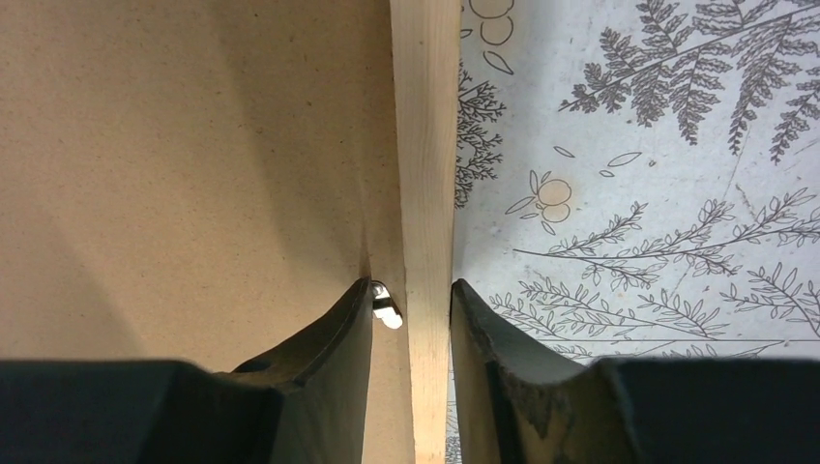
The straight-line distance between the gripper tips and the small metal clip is 1.6 centimeters.
